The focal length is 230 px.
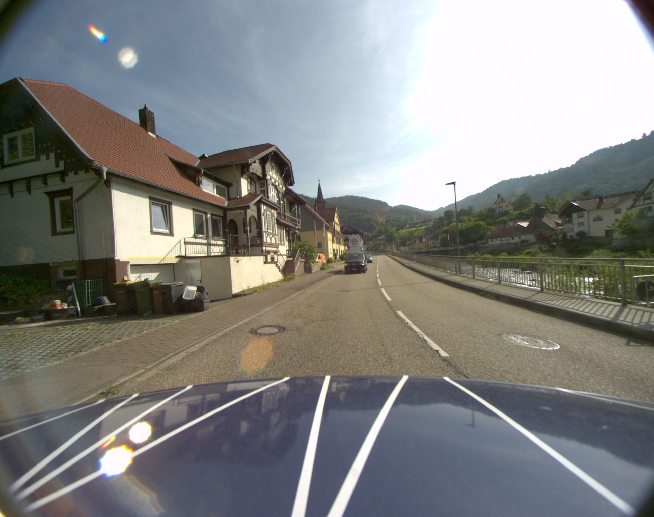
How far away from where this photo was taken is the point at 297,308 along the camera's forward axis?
7.68m

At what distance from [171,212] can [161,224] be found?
0.69 metres

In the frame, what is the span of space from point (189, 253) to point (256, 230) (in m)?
4.64

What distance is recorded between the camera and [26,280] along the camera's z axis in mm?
8706

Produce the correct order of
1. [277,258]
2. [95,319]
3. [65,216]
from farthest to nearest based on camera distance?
[277,258] > [65,216] > [95,319]

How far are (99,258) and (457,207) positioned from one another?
18.8m

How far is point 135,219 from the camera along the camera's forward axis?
8.78 meters

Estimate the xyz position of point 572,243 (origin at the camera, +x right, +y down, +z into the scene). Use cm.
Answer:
(6803, -473, 6397)

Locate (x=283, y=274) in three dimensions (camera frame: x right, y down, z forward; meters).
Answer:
(-3.11, 0.90, 15.82)

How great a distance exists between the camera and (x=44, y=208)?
28.0 feet

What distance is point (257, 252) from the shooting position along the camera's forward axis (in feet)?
49.7

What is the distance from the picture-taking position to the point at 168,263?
10075mm

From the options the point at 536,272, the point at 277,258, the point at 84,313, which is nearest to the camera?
the point at 84,313

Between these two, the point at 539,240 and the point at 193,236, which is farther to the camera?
the point at 539,240

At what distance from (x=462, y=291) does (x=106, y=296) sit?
14684 millimetres

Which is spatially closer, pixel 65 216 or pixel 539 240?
pixel 65 216

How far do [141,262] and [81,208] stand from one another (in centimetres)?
256

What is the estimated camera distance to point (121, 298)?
6.89 m

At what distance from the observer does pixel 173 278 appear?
10.8 meters

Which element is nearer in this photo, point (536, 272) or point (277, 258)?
point (536, 272)

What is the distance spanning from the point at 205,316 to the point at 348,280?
1077cm

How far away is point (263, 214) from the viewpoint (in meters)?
15.3

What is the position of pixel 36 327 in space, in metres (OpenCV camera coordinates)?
(-8.67, 1.96, 6.82)
